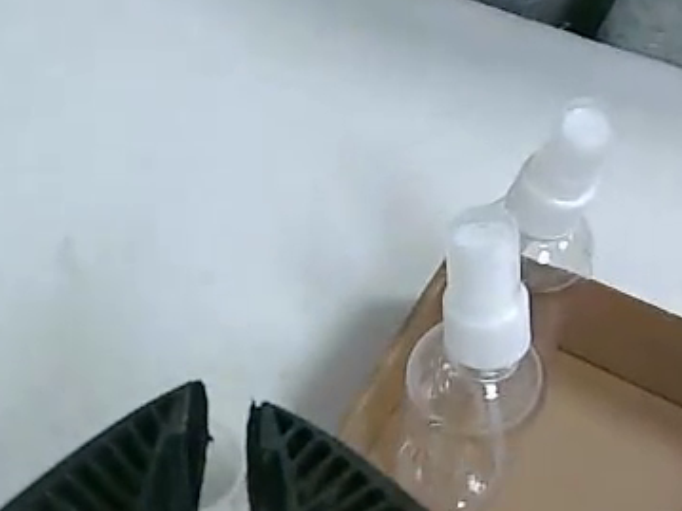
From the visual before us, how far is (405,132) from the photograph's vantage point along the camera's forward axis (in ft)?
1.359

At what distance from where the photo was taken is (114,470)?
4.35 inches

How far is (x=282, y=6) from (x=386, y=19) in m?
0.055

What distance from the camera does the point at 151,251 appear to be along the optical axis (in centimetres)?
37.9

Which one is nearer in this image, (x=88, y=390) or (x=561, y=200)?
(x=561, y=200)

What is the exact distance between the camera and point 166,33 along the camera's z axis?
1.470 ft

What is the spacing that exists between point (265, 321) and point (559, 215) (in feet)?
0.500

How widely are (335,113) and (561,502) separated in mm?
207

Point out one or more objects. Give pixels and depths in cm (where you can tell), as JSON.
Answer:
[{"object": "clear plastic spray bottle", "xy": [481, 382]}, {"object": "brown cardboard box", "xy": [629, 485], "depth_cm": 32.4}]

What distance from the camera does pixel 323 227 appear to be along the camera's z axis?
387mm

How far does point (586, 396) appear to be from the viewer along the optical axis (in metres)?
0.341

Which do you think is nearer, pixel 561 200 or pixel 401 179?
pixel 561 200

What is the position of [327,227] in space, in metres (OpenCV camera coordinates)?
(-0.006, -0.013, 0.387)

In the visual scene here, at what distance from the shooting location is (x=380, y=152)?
40.8 cm

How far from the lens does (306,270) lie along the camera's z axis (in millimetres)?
375

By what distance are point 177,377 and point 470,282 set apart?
0.169 meters

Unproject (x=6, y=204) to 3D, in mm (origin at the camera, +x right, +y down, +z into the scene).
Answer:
(-156, -24, 392)

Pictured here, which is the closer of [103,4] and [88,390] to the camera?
[88,390]
